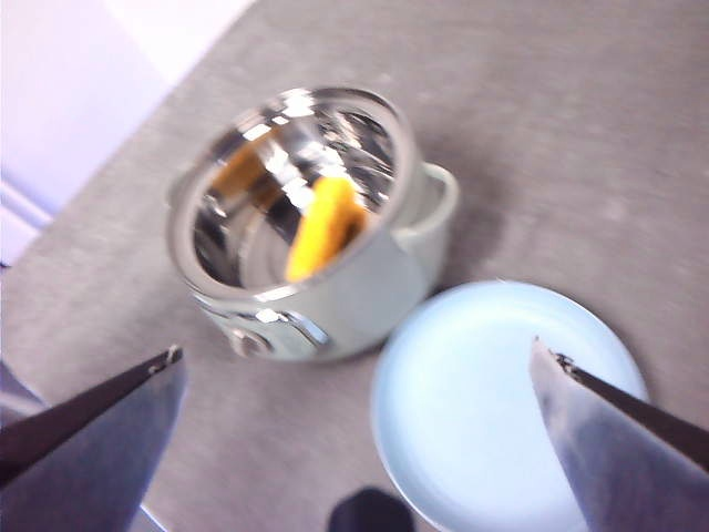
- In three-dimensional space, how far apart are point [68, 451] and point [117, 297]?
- 619 mm
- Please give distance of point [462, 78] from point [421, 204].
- 310 mm
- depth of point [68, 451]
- 81 mm
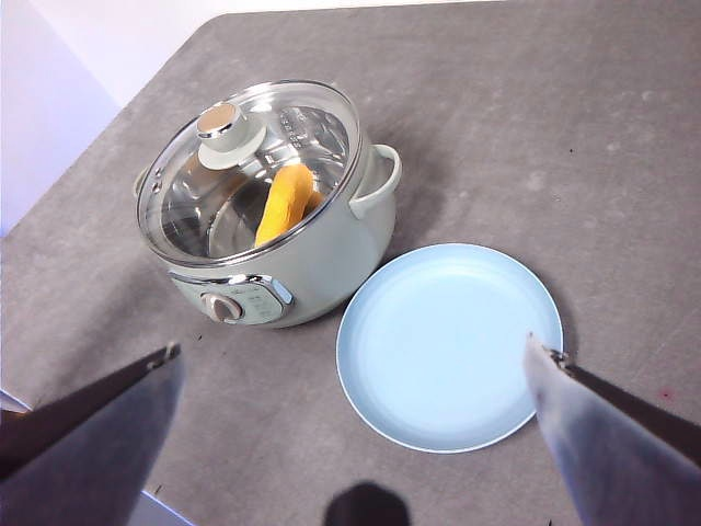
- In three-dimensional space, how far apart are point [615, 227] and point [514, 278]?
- 110 mm
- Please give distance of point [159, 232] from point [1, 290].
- 406 mm
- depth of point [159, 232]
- 487 mm
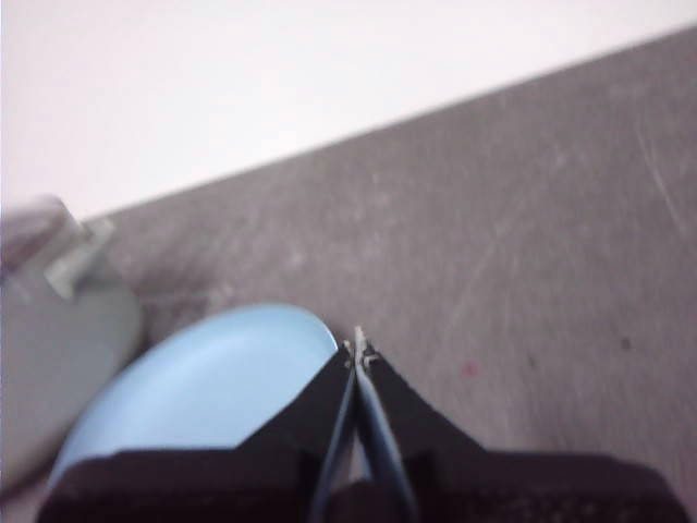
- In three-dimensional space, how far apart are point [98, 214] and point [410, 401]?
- 912 mm
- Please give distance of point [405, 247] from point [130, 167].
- 579 mm
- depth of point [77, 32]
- 697 mm
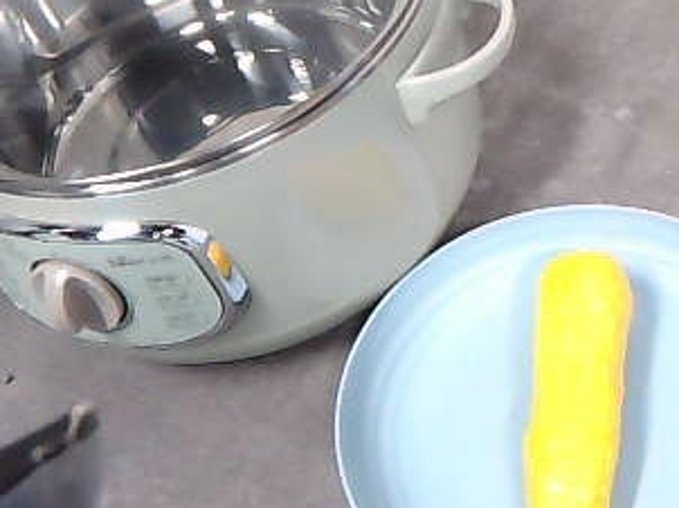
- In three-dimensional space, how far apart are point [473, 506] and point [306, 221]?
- 132 mm
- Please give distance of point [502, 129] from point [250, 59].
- 139 mm
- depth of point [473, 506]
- 403 mm
